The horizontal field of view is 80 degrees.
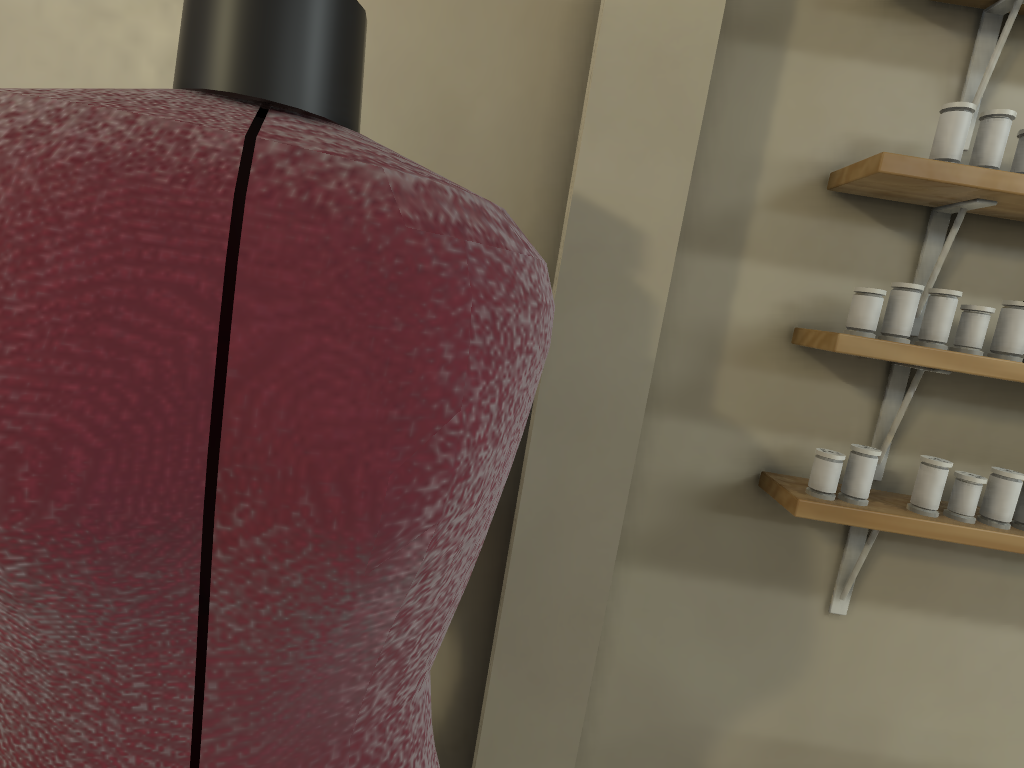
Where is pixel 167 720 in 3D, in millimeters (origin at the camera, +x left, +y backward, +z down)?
(152, -268, 149)

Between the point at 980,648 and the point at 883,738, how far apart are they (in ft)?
0.501

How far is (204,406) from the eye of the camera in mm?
222

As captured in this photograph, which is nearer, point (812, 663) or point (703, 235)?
point (703, 235)

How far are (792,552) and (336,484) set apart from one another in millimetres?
612

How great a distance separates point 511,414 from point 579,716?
1.473ft

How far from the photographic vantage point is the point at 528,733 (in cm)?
61.7

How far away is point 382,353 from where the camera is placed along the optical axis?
23.9cm

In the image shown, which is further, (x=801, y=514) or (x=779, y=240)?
(x=779, y=240)

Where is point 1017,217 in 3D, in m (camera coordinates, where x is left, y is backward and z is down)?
(-0.507, -0.609, -0.167)

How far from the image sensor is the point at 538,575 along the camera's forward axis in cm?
59.1

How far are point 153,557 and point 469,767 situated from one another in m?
0.652

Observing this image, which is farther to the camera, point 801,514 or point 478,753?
point 478,753

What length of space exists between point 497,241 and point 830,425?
527mm

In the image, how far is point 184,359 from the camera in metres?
0.216

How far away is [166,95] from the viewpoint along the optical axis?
0.260 m

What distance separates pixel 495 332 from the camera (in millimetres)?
278

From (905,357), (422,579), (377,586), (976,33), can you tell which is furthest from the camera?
(976,33)

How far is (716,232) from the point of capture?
635 millimetres

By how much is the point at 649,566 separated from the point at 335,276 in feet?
1.866

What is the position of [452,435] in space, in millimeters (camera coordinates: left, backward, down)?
(25, -256, 22)

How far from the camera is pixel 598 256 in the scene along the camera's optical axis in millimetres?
545

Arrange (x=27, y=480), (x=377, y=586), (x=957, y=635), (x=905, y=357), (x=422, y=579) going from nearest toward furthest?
(x=27, y=480)
(x=377, y=586)
(x=422, y=579)
(x=905, y=357)
(x=957, y=635)
